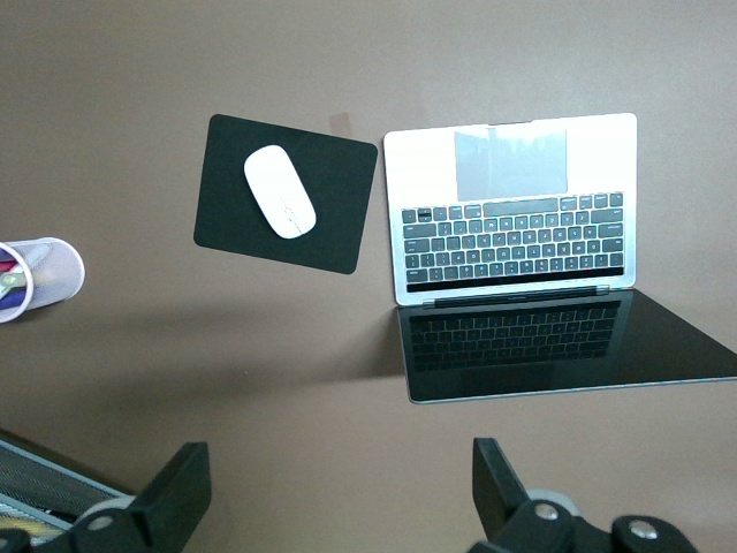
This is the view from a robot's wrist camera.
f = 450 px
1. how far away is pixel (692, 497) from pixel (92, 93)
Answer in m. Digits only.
0.934
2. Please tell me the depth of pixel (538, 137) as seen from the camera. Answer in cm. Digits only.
53.0
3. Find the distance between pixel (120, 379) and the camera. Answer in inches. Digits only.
22.9
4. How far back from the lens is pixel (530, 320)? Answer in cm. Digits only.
50.0
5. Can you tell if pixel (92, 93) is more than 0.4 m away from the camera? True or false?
true
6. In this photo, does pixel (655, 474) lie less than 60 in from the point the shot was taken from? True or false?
true
